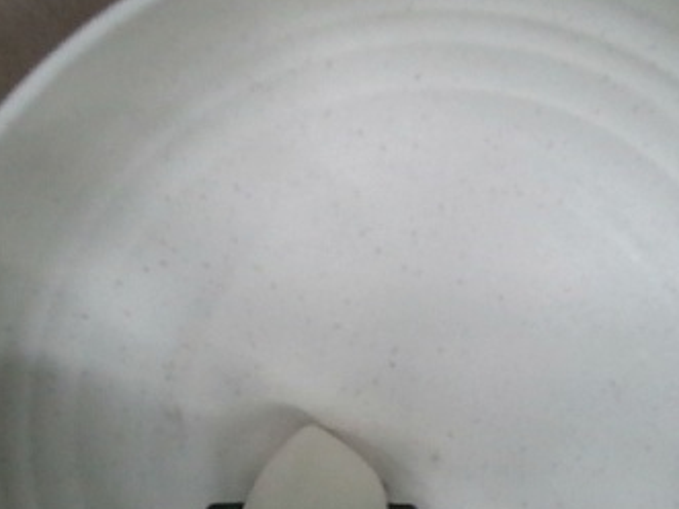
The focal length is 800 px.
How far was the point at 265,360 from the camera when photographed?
0.15 meters

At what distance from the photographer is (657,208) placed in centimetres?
14.7

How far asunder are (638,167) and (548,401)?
0.157 feet

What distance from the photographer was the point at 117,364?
150 millimetres

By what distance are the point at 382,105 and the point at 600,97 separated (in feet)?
0.13

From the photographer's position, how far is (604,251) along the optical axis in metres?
0.15

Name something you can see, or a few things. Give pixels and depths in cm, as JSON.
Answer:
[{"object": "pale bun", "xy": [300, 489], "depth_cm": 14.1}]

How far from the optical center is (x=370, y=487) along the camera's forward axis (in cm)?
14.6

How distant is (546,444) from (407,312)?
3.9 cm

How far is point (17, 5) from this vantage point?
0.14 m

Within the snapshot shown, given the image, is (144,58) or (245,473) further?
(245,473)

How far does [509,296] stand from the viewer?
15.1 cm

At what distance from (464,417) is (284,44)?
7.8 cm

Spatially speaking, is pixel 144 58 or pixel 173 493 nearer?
pixel 144 58

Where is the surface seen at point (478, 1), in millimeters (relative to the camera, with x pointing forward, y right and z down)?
(134, 24, -43)

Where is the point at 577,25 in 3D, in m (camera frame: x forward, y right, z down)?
(0.134, 0.040, -0.039)

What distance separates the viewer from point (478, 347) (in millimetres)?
153
